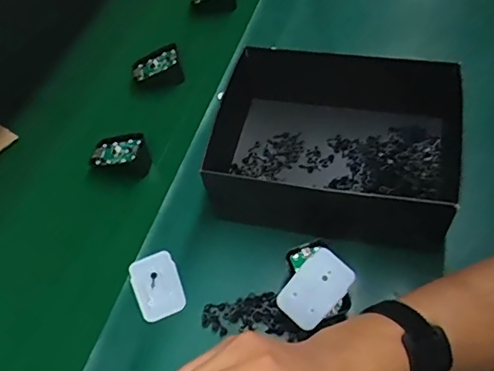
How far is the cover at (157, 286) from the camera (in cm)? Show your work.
Edges: (147, 256), (168, 316)
True size ≈ 6.3 cm
Apparent size = √((168 - 147)² + (316 - 256)²) = 64 px
Focal length ≈ 510 px
Depth = focal length · true size / apparent size = 510 · 6.3 / 64 = 50.2 cm
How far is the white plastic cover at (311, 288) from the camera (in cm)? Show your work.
Edges: (335, 254), (283, 313)
True size ≈ 7.0 cm
Apparent size = √((335 - 283)² + (313 - 254)²) = 79 px
Depth = focal length · true size / apparent size = 510 · 7.0 / 79 = 45.2 cm
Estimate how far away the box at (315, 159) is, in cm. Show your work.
Edges: (206, 148), (461, 146)
True size ≈ 27.0 cm
Apparent size = √((461 - 206)² + (148 - 146)²) = 255 px
Depth = focal length · true size / apparent size = 510 · 27.0 / 255 = 54.0 cm
